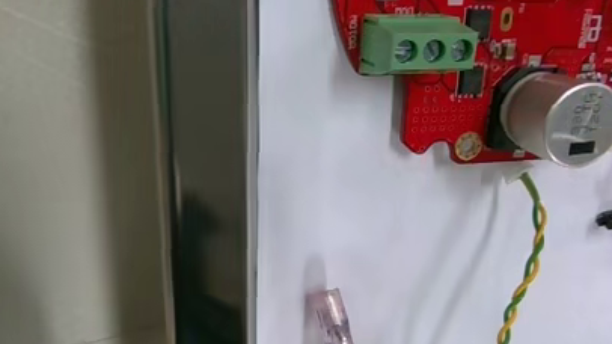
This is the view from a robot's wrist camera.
[INFO] camera range to the green terminal block at (416, 43): 109 millimetres
[INFO] the green terminal block at (416, 43) - width: 11 millimetres
[INFO] longest extent of the green terminal block at (416, 43): 22 millimetres
